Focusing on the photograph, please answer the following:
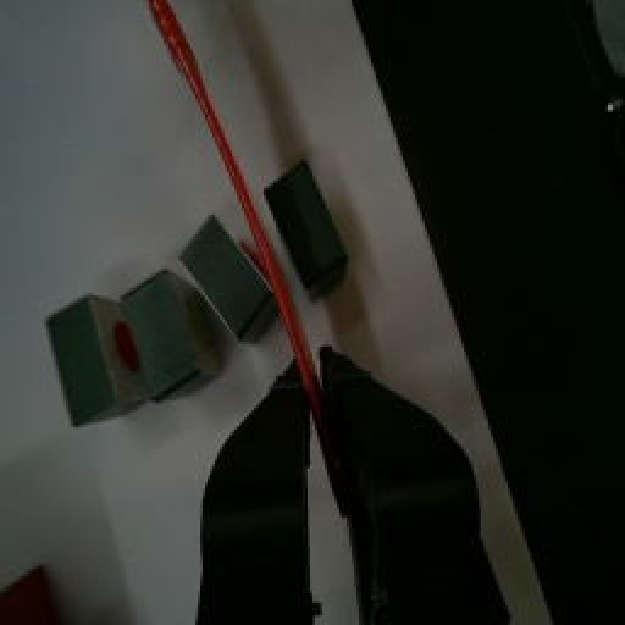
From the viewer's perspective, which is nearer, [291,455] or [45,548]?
[291,455]

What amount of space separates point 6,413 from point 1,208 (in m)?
0.079

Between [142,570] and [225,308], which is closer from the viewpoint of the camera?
[225,308]

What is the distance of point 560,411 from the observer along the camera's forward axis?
17.6 centimetres

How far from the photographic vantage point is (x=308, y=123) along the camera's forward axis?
187mm

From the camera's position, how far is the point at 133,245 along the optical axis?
7.48 inches

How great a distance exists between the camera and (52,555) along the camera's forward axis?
0.598ft

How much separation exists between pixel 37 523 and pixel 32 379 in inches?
2.10

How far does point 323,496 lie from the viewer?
176mm

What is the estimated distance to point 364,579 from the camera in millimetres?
101

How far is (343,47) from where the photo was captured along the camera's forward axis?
18.8 centimetres

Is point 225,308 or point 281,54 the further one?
point 281,54

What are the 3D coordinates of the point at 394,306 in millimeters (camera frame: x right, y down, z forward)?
(39, -5, 181)

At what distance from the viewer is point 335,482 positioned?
0.112m

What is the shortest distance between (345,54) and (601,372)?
16.9 cm

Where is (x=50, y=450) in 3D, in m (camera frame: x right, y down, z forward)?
(-0.131, 0.049, 0.186)

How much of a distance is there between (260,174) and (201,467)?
0.367 ft
